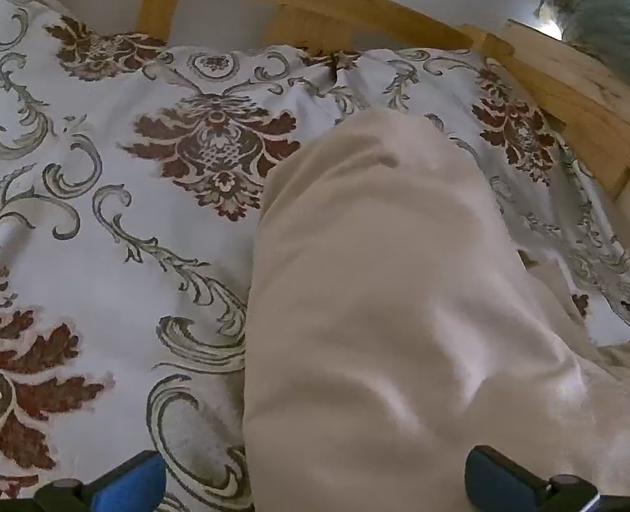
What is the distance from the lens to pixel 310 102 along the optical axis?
0.491 meters

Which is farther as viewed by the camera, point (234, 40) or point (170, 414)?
point (234, 40)

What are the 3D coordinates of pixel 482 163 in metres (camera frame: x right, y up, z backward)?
(0.187, 0.110, -0.500)

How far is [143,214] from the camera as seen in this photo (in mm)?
324

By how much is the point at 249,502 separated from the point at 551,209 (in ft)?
1.559

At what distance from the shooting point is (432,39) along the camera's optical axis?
0.693 metres

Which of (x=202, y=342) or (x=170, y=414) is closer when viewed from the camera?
(x=170, y=414)

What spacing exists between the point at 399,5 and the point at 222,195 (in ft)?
1.591

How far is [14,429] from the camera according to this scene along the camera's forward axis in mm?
165

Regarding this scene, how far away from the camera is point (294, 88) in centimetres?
50.8

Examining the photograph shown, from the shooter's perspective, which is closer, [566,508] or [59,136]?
[566,508]

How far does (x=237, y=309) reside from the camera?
0.928 feet

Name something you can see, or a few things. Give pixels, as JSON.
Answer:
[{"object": "beige garment", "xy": [393, 309]}]

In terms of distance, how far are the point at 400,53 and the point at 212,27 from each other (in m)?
0.264

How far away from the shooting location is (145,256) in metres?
0.294

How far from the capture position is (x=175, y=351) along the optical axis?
0.237 meters

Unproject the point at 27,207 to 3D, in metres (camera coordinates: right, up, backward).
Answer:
(-0.193, 0.041, -0.274)

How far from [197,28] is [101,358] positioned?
0.518 meters
